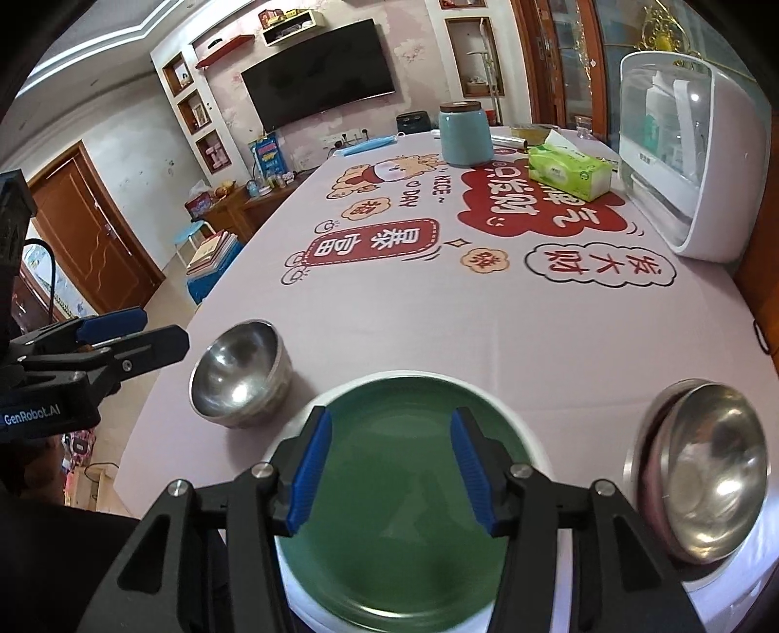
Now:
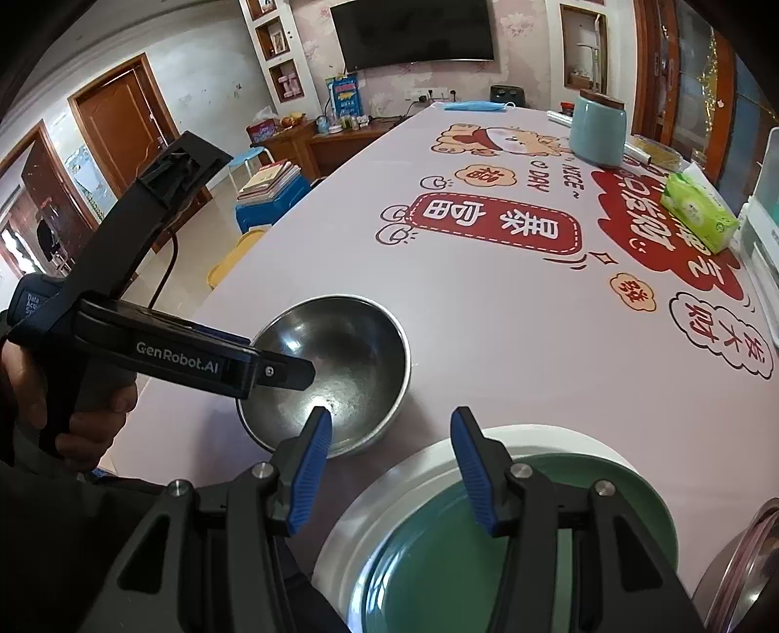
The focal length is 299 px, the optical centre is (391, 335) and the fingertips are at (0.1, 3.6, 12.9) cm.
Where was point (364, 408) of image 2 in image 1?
[263, 386]
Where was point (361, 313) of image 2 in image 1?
[253, 329]
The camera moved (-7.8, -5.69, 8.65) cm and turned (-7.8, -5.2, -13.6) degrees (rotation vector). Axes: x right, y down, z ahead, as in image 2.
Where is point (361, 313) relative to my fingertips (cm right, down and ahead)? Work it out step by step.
In image 1: (253, 329)
Lens distortion: too large to triangulate
Depth ≈ 19.1 cm
Right of the camera = (x - centre x) * depth / focal length = (361 - 391) * 19.1 / 299 = -1.9 cm
Down from the camera = (y - centre y) * depth / focal length = (313 - 335) * 19.1 / 299 = -1.4 cm
From the fingertips = (right, down, depth) - fingertips = (-1.9, -1.4, 19.1) - (0.1, 3.6, 12.9) = (-2.0, -5.0, 6.2) cm
Would closing now pinch that exact spot? no
